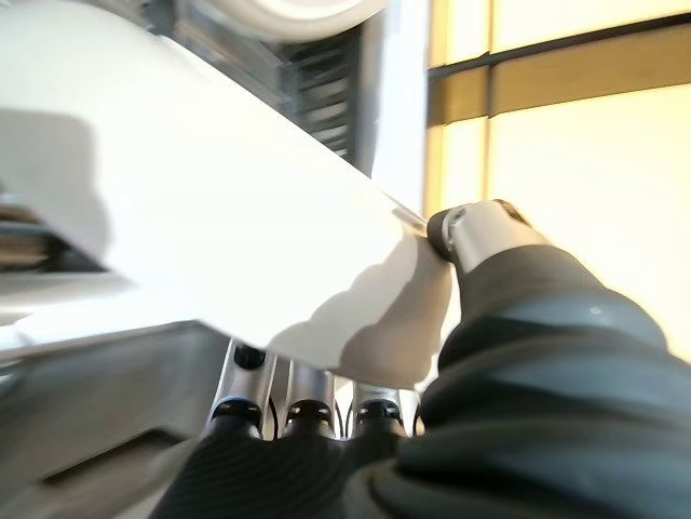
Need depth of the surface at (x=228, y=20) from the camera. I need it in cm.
roughly 22.7cm

